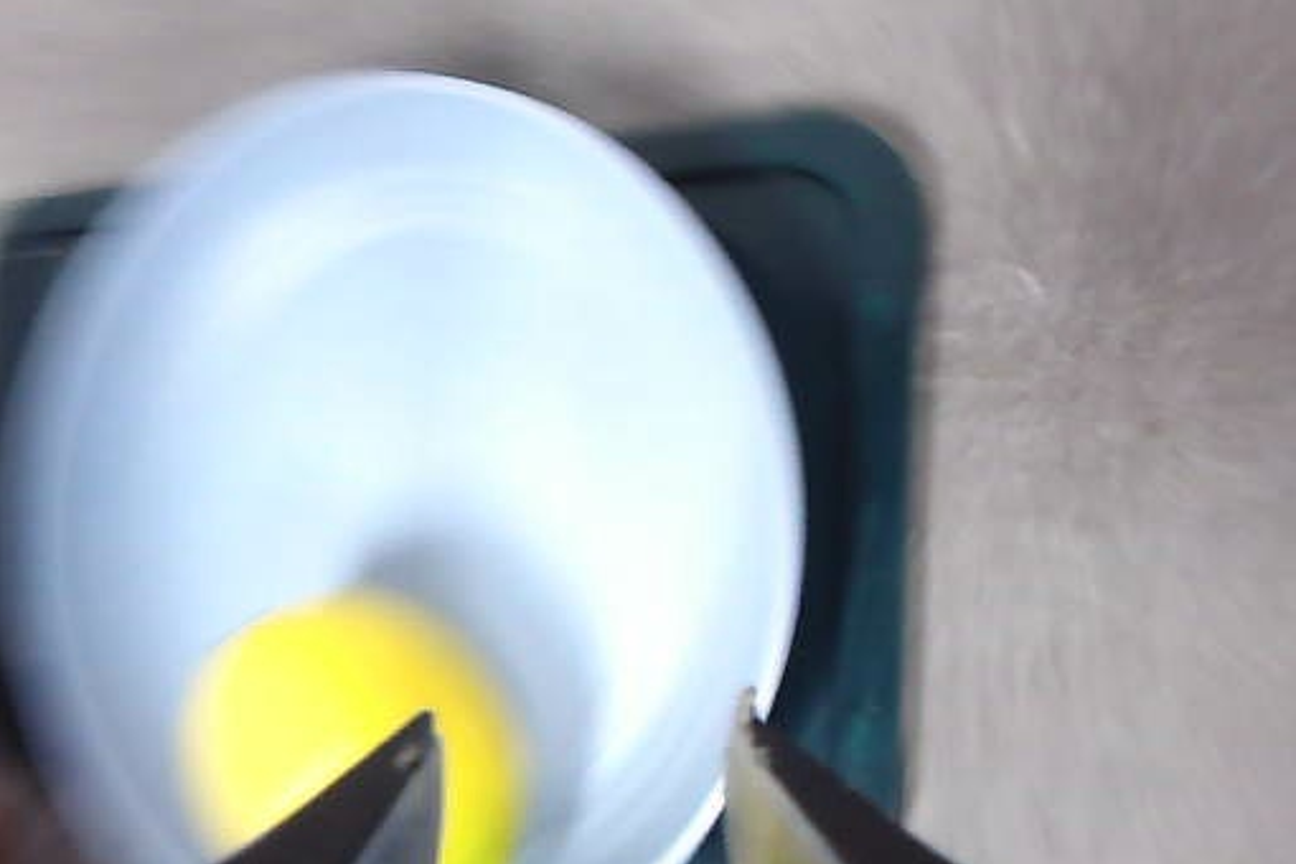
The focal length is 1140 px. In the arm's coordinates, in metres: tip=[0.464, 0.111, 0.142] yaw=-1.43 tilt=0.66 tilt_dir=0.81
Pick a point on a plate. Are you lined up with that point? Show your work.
Plate: pixel (418, 346)
Going straight down, the gripper lands at: (841, 743)
Offset right in the picture ≈ -0.093 m
Offset up in the picture ≈ 0.087 m
Picture right, in the arm's axes = (cos(yaw), sin(yaw)) = (cos(-1.43), sin(-1.43)) = (0.140, -0.990)
Picture up, in the arm's axes = (-sin(yaw), cos(yaw)) = (0.990, 0.140)
Move = offset right · picture right + offset up · picture up = -0.093 · (0.140, -0.990) + 0.087 · (0.990, 0.140) = (0.073, 0.104) m
New position = tip + move = (0.464, 0.111) + (0.073, 0.104) = (0.537, 0.215) m
Distance to move = √(0.073² + 0.104²) = 0.127 m
Lined up (within 0.02 m)? 0.127 ≥ 0.02, so no
